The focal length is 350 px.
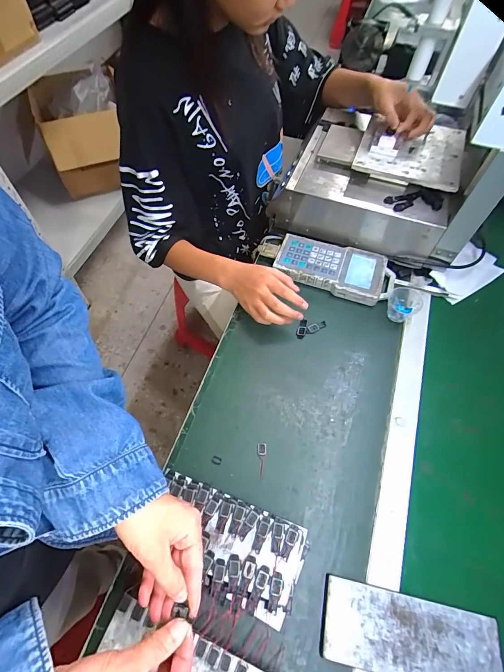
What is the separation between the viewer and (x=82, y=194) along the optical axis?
4.638 feet

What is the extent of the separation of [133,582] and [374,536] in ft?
1.029

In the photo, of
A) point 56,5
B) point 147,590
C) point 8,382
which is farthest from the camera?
point 56,5

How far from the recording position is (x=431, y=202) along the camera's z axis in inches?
25.30

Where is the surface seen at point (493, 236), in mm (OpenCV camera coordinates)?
(524, -218, 777)

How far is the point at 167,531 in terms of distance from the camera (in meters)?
0.331

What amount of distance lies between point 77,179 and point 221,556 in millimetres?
1479

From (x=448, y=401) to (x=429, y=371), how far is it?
2.22 inches

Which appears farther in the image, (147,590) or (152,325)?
(152,325)

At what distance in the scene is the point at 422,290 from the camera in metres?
0.670

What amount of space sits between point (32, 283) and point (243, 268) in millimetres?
349

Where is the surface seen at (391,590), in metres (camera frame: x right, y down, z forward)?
(0.171, 0.315, 0.445)

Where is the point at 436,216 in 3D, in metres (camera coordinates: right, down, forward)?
(0.326, -0.214, 0.630)

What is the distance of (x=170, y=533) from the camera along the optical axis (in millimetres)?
332

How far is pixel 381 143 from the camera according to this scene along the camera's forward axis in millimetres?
643

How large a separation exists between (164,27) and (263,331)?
0.506m

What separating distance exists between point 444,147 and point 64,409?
76.7 cm

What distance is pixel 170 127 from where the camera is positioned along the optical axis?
23.94 inches

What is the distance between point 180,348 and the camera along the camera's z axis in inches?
54.46

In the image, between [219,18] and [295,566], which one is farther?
[219,18]

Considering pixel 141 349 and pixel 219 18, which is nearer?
pixel 219 18

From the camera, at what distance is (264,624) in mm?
424

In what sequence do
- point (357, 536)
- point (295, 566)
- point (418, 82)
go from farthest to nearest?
point (418, 82) > point (357, 536) > point (295, 566)
